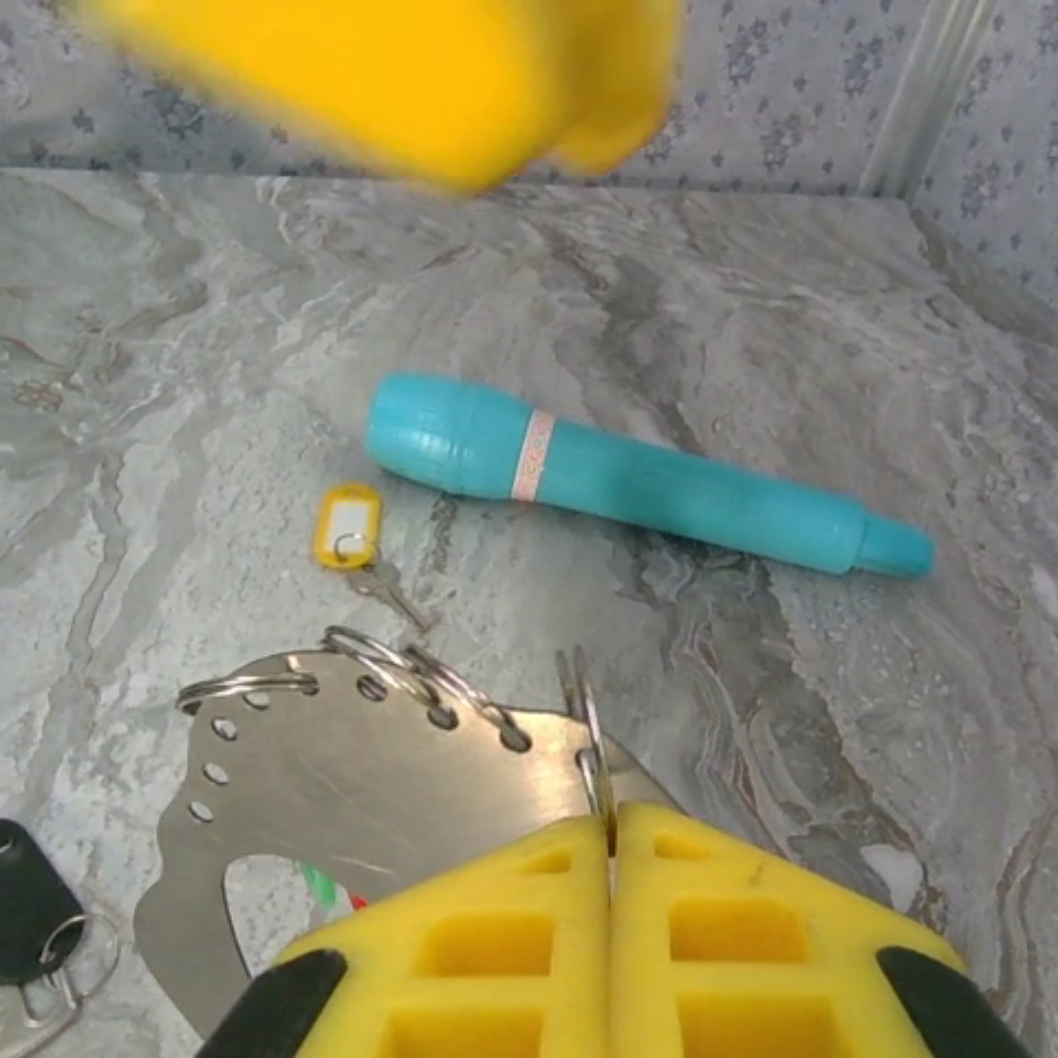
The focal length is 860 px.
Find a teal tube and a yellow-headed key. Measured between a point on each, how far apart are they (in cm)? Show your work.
Teal tube: at (620, 472), depth ≈ 33.7 cm
Yellow-headed key: at (349, 532), depth ≈ 32.1 cm
Difference in the image plane ≈ 10.4 cm
Depth difference = 33.7 − 32.1 = 1.6 cm
Total distance = √(difference in the image plane² + depth difference²) = √(10.4² + 1.6²) = 10.5 cm
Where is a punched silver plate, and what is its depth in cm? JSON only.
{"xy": [292, 805], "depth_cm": 10.8}
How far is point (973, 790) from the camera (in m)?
0.293
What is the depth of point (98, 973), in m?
0.203
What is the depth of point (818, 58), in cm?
69.2
